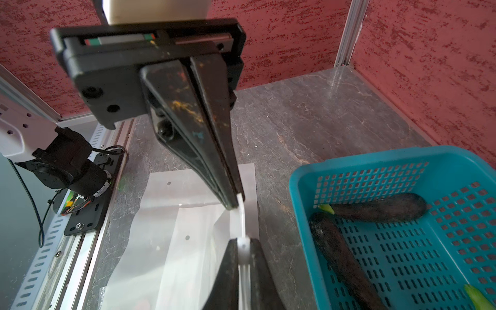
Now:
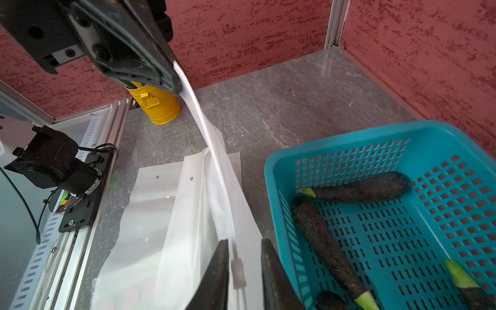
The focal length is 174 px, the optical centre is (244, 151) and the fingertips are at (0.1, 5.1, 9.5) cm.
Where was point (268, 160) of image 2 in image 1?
[292, 175]
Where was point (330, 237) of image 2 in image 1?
[351, 255]
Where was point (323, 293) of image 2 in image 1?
out of view
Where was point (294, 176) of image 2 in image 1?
[314, 192]
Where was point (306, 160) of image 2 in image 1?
[328, 177]
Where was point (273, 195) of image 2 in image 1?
[300, 211]
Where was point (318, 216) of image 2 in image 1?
[338, 233]
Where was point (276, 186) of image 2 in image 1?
[302, 202]
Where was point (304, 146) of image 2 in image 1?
[327, 163]
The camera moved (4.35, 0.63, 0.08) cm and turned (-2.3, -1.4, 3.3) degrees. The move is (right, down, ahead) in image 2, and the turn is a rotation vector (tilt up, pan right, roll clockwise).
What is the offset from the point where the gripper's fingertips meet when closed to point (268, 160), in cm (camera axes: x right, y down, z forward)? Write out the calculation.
Match in image 1: (292, 175)
Lens distortion: small
With the camera's turn undone = (292, 175) rotated by (2.3, 1.4, -3.3) degrees = (297, 165)
Shift in x = 297 − 268 = 29 px
Pixels from centre = 297 − 244 = 53 px
Depth = (focal length × move right − pixels from centre × move ahead) / shift = (174 × 4.35 − 53 × 0.08) / 29 = (756.9 − 4.24) / 29 = 752.66 / 29 = 26.0 cm
Right of the camera = (x − centre x) × depth / focal length = (268 − 244) × 26.0 / 174 = 3.6 cm
Down from the camera = (y − centre y) × depth / focal length = (160 − 151) × 26.0 / 174 = 1.3 cm
Offset = (right, down, depth) − fingertips = (3.6, 1.3, 26.0) − (0.1, 5.1, 9.5) = (3.5, -3.8, 16.5) cm
Between the fingers? no
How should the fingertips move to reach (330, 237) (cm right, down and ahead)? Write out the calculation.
Match in image 1: (351, 255)
Lens distortion: small
With the camera's turn undone = (351, 255) rotated by (2.3, 1.4, -3.3) degrees = (360, 241)
Shift in x = 360 − 330 = 30 px
Pixels from centre = 360 − 244 = 116 px
Depth = (focal length × move right − pixels from centre × move ahead) / shift = (174 × 4.35 − 116 × 0.08) / 30 = (756.9 − 9.28) / 30 = 747.62 / 30 = 24.9 cm
Right of the camera ≈ 12.2 cm
Down from the camera ≈ 11.4 cm
Offset = (right, down, depth) − fingertips = (12.2, 11.4, 24.9) − (0.1, 5.1, 9.5) = (12.1, 6.3, 15.4) cm
Between the fingers? no
